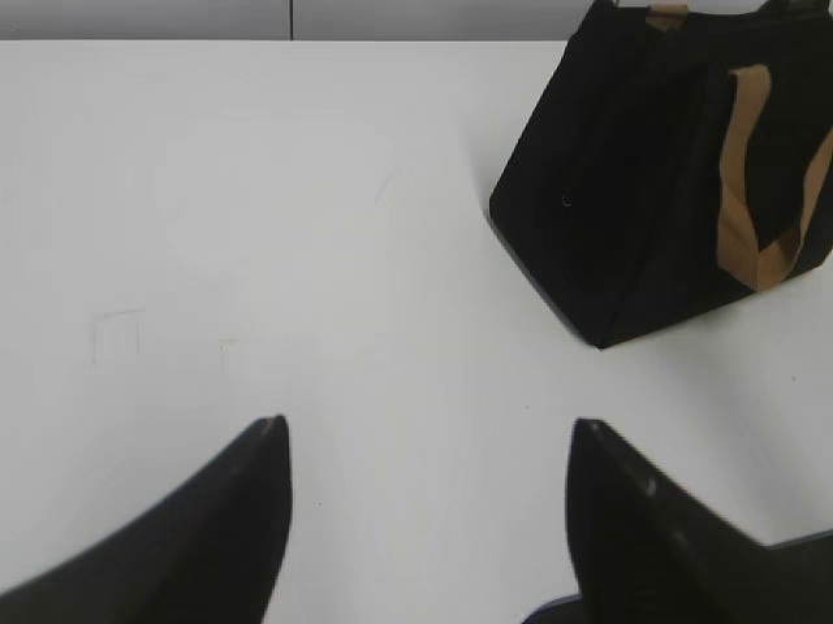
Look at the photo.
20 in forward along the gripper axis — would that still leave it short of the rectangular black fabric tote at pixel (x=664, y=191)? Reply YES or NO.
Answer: NO
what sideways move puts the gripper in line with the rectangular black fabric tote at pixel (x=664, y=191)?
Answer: Around 120 mm to the right.
